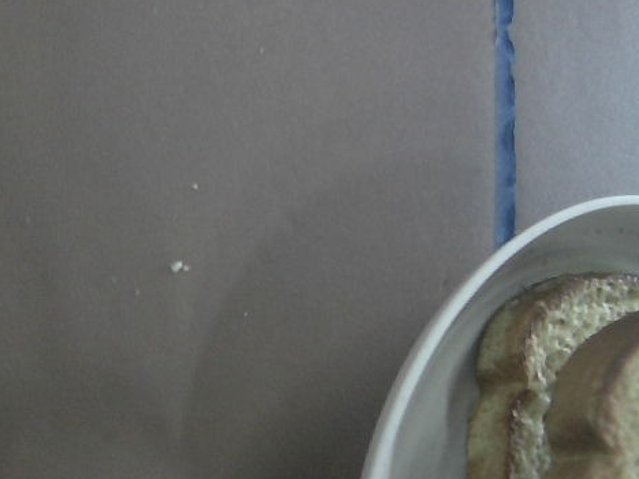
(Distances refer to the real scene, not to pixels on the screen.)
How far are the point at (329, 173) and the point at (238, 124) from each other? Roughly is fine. about 3 centimeters
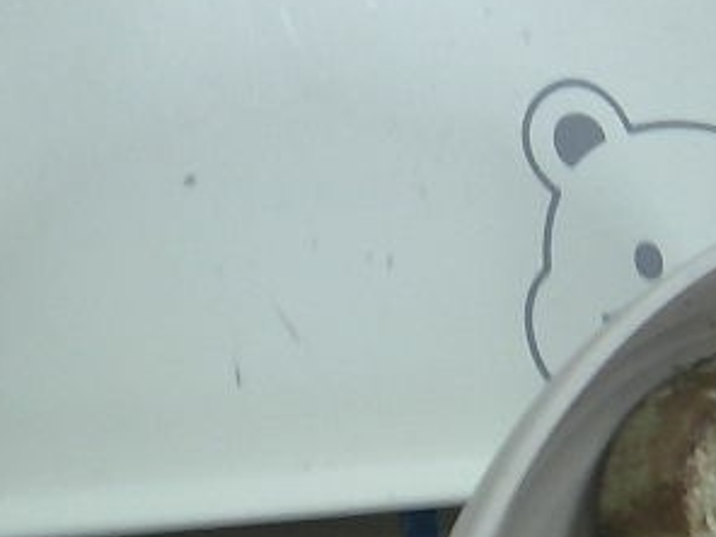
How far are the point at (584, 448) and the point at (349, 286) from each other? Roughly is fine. about 10 centimeters
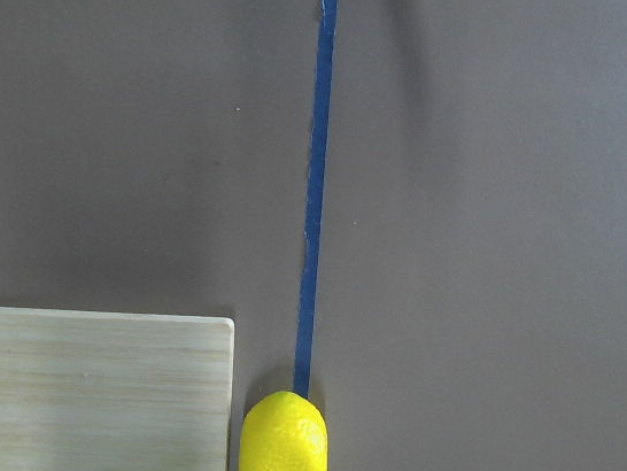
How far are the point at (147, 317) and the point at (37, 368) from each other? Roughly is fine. about 7 centimeters
